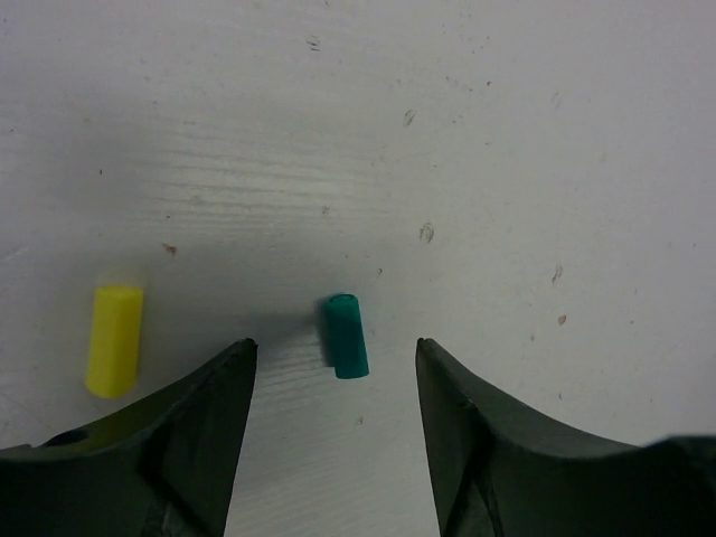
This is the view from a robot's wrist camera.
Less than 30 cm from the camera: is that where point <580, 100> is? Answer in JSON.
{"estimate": true}
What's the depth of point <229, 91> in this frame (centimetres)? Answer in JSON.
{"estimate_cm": 13.3}
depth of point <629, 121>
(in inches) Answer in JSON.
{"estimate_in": 9.2}
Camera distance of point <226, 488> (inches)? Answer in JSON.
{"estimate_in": 4.4}
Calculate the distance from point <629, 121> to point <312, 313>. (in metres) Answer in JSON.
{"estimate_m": 0.203}
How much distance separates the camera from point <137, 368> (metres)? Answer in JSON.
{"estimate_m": 0.134}
